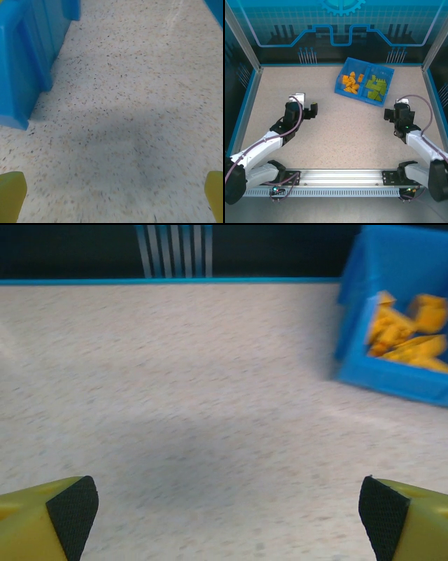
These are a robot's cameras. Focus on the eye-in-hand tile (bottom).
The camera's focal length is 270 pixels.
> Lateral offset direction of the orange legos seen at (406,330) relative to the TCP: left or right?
Right
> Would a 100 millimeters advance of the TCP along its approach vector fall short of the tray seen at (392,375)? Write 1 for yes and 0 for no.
1
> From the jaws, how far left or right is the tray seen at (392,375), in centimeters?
17 centimeters to the right
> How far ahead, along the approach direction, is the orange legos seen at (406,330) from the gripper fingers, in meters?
0.30 meters
